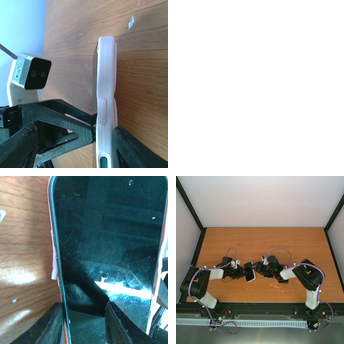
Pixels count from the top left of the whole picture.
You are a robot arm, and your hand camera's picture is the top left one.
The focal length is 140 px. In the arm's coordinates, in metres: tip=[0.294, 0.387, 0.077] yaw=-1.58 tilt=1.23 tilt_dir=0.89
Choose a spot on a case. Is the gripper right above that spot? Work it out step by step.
Case: at (106, 80)
Where the gripper would land: (143, 123)
Gap right in the image ~ 0.015 m (measured parallel to the ground, though from here the point appears left of the landing spot)
Gap up in the image ~ 0.034 m
Image right, in the arm's axes = (cos(yaw), sin(yaw)) = (cos(-1.58), sin(-1.58)) = (-0.009, -1.000)
Image up, in the arm's axes = (-sin(yaw), cos(yaw)) = (1.000, -0.009)
Move = gap right * image right + gap up * image up = 0.015 * (-0.009, -1.000) + 0.034 * (1.000, -0.009) = (0.034, -0.015) m
Goal = tip + move = (0.294, 0.387) + (0.034, -0.015) = (0.328, 0.372) m
Distance to move = sqrt(0.034**2 + (-0.015)**2) = 0.037 m
Lined up (within 0.02 m)? 0.037 >= 0.02, so no
